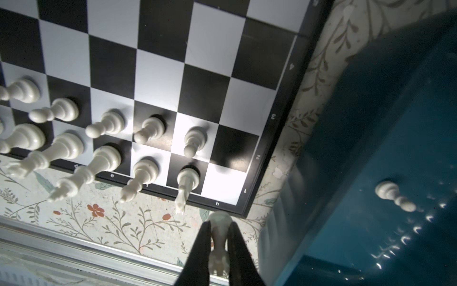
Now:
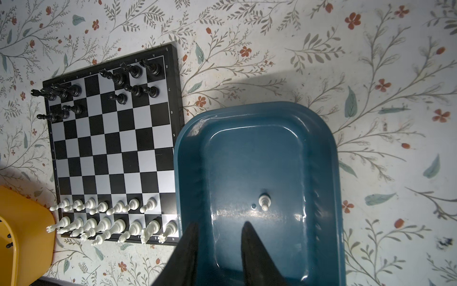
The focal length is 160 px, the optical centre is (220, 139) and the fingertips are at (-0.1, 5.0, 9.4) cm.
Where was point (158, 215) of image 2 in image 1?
[200, 161]
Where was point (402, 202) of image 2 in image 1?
out of view
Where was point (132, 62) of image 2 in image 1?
out of view
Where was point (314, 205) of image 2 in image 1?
out of view
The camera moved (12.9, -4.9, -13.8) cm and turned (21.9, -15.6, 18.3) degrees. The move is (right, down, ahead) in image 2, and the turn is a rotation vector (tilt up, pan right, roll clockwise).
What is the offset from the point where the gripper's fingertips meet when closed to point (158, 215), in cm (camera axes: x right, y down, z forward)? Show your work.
Match in image 1: (200, 161)
Lens distortion: small
With the camera's turn undone = (200, 161) rotated by (-21.9, 15.6, -18.3) degrees = (264, 229)
Disparity in x = 264 - 158 = 106 px
Pixels from centre = 264 - 220 = 44 px
Depth = (focal length · move right - pixels from centre · move ahead) / disparity = (160 · 12.9 - 44 · (-13.8)) / 106 = (2064 - (-607.2)) / 106 = 2671.2 / 106 = 25.2 cm
Right of the camera ≈ -9.7 cm
Down from the camera ≈ 11.2 cm
From the fingertips = (right, down, depth) - fingertips = (-9.7, 11.2, 25.2) - (-0.1, 5.0, 9.4) = (-9.6, 6.2, 15.8) cm
Between the fingers? no
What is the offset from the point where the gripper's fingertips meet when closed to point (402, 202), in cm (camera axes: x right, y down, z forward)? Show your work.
Match in image 1: out of view, so can't triangulate
Estimated depth ≈ 18.3 cm
Right of the camera ≈ 20.9 cm
Down from the camera ≈ 6.8 cm
From the fingertips = (right, down, depth) - fingertips = (20.9, 6.8, 18.3) - (-0.1, 5.0, 9.4) = (21.0, 1.8, 8.9) cm
Between the fingers? no
